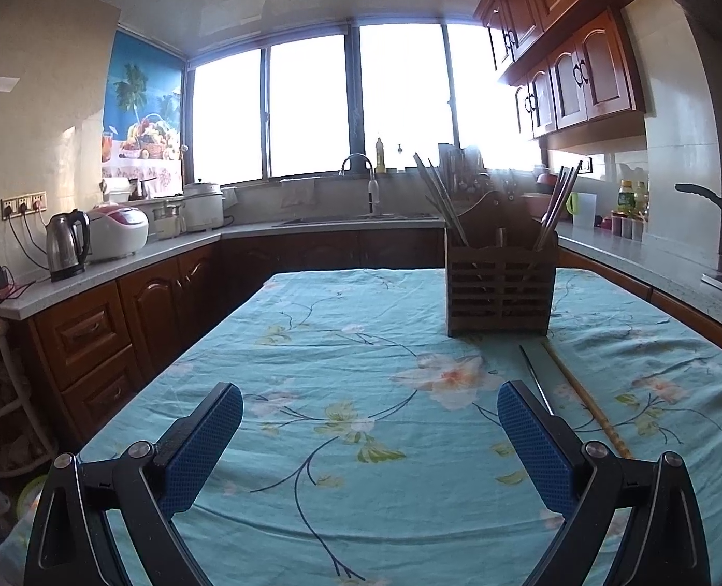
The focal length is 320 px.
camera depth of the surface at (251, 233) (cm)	146.1
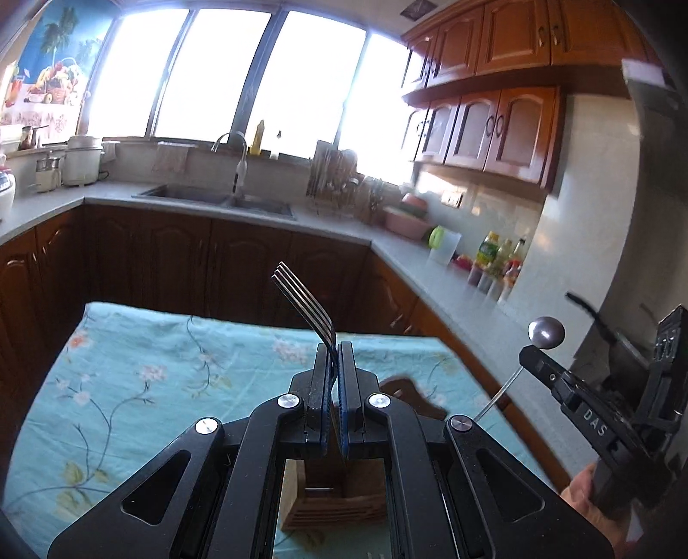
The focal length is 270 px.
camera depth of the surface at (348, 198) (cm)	146.1
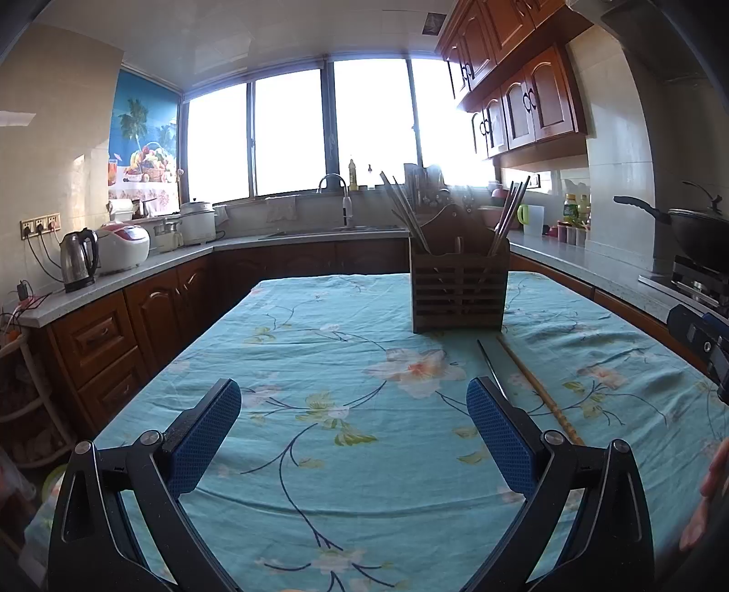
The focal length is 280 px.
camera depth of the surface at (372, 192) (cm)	182.5
